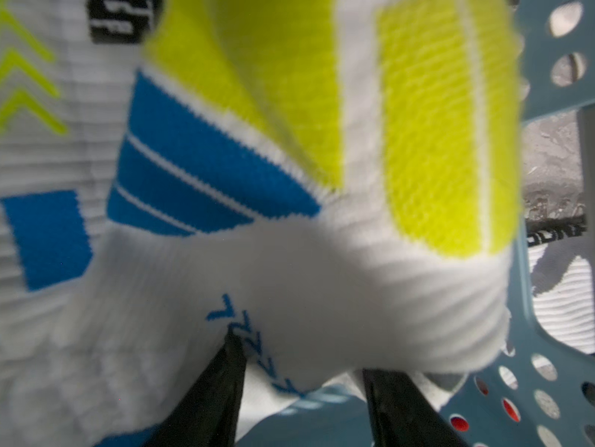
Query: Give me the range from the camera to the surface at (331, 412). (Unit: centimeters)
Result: 14.3 centimeters
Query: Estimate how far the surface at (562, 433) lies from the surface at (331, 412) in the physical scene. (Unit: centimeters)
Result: 9.8 centimeters
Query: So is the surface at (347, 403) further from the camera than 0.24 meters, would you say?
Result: no
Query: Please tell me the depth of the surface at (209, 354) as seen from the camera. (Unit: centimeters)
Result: 9.1 centimeters
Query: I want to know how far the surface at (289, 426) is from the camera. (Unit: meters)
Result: 0.141 meters
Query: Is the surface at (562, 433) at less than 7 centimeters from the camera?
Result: no
